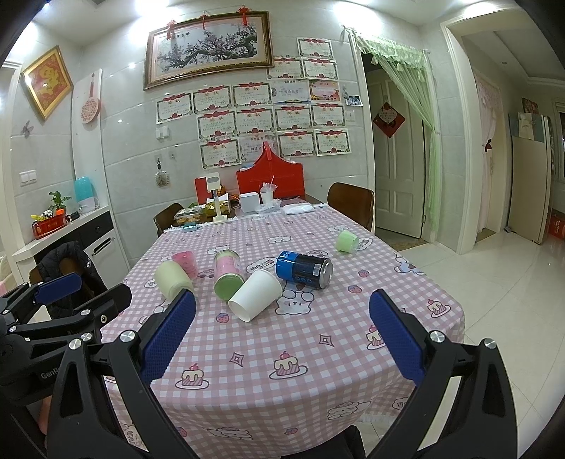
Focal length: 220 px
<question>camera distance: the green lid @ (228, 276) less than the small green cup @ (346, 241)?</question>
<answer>Yes</answer>
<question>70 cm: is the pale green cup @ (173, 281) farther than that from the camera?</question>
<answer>No</answer>
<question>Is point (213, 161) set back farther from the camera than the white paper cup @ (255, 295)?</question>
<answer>Yes</answer>
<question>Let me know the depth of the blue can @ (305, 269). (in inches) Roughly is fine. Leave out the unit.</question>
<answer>17</answer>
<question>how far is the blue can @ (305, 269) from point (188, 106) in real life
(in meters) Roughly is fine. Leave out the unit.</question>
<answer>1.42</answer>
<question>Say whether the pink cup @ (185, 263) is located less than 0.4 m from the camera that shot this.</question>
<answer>No</answer>
